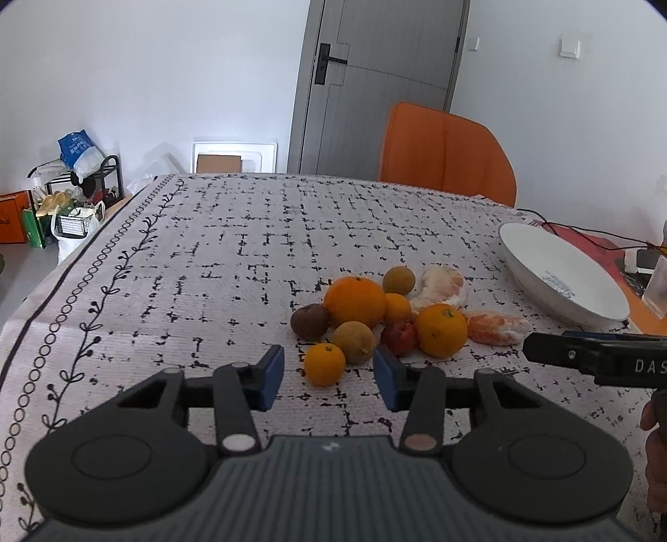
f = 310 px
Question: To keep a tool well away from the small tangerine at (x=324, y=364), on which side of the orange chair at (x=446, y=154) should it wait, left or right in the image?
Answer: right

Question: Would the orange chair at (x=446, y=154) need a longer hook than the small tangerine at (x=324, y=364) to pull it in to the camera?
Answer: yes

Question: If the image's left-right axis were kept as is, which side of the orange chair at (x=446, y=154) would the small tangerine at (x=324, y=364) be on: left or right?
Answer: left

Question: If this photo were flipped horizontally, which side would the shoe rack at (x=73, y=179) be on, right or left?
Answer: right

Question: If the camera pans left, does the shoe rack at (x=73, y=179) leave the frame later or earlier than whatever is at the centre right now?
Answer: later

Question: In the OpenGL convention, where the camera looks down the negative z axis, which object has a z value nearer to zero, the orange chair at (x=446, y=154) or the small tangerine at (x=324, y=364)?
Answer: the small tangerine

